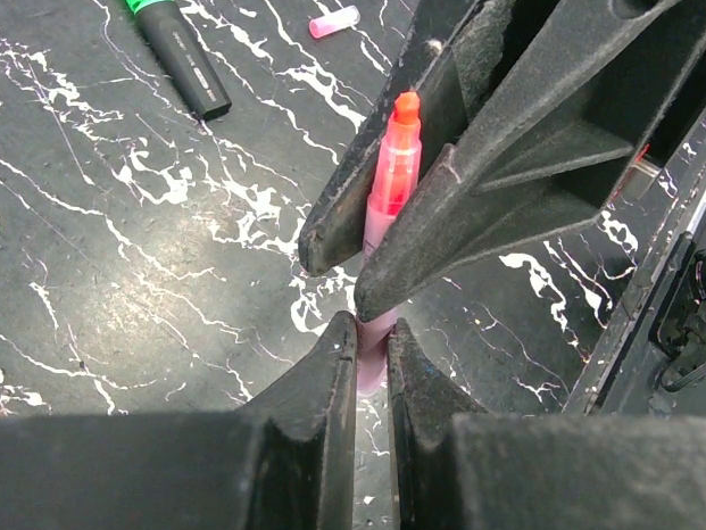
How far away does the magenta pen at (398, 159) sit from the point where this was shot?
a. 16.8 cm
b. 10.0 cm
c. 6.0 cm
b. 10.0 cm
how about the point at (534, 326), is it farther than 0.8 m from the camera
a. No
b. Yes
a. No
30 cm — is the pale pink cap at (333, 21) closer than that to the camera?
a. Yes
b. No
b. No
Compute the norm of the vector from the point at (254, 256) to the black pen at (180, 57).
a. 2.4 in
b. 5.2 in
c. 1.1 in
b. 5.2 in
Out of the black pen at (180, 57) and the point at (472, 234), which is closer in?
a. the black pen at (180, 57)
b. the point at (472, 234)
b. the point at (472, 234)
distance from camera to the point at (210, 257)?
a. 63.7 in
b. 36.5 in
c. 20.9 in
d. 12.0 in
d. 12.0 in
